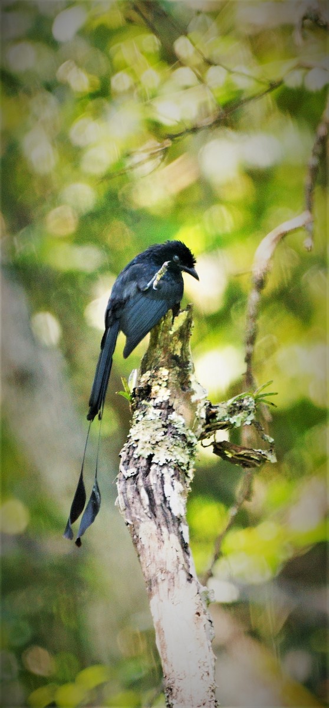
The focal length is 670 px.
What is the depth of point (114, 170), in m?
1.087
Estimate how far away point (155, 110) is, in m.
1.094
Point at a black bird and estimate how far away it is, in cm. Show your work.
Pixel: (134, 321)
Edges: (66, 536), (167, 241)
Apparent size = sqrt((167 - 66)^2 + (536 - 241)^2) = 312 px
Real size ≈ 47.0 cm
Distance from the camera = focal length * real size / apparent size = 670 * 47.0 / 312 = 100.9 cm
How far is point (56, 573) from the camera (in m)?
1.027
